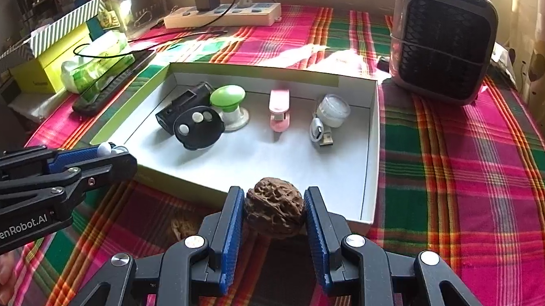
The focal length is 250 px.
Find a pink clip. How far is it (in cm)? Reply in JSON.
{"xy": [278, 103], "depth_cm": 22.1}
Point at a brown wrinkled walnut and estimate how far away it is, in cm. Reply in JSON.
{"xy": [274, 205], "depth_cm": 10.6}
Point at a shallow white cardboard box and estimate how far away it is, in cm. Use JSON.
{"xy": [249, 154], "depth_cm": 21.4}
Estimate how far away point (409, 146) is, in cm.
20.4
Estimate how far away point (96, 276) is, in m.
0.054
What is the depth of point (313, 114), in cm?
23.6
